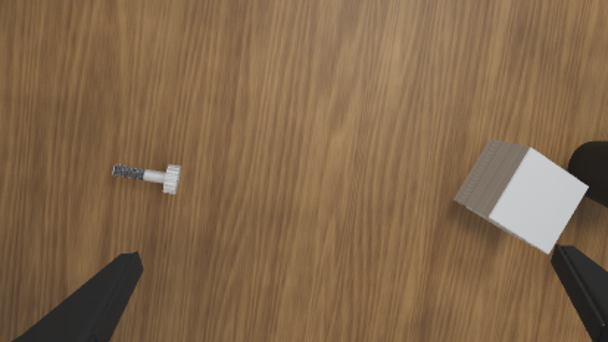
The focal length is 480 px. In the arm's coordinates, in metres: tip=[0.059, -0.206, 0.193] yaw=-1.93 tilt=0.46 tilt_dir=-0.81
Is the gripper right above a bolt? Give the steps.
Bolt: pixel (152, 176)
Spot straight below the gripper: (276, 145)
Error right in the image ≈ -0.082 m
Error up in the image ≈ -0.015 m
Image right, in the arm's axes = (cos(yaw), sin(yaw)) = (cos(-1.93), sin(-1.93)) = (-0.352, -0.936)
Image up, in the arm's axes = (-sin(yaw), cos(yaw)) = (0.936, -0.352)
Move = error right × image right + error up × image up = -0.082 × (-0.352, -0.936) + (-0.015) × (0.936, -0.352) = (0.015, 0.082) m
New position = tip + move = (0.059, -0.206) + (0.015, 0.082) = (0.074, -0.124) m
Length of the move = √(0.015² + 0.082²) = 0.083 m
Lined up (within 0.02 m)? 0.083 ≥ 0.02, so no
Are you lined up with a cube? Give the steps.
Cube: pixel (521, 193)
Spot straight below the gripper: (276, 145)
Error right in the image ≈ 0.159 m
Error up in the image ≈ -0.033 m
Image right, in the arm's axes = (cos(yaw), sin(yaw)) = (cos(-1.93), sin(-1.93)) = (-0.352, -0.936)
Image up, in the arm's axes = (-sin(yaw), cos(yaw)) = (0.936, -0.352)
Move = error right × image right + error up × image up = 0.159 × (-0.352, -0.936) + (-0.033) × (0.936, -0.352) = (-0.087, -0.137) m
New position = tip + move = (0.059, -0.206) + (-0.087, -0.137) = (-0.028, -0.343) m
Length of the move = √((-0.087)² + (-0.137)²) = 0.162 m
Lined up (within 0.02 m)? 0.162 ≥ 0.02, so no
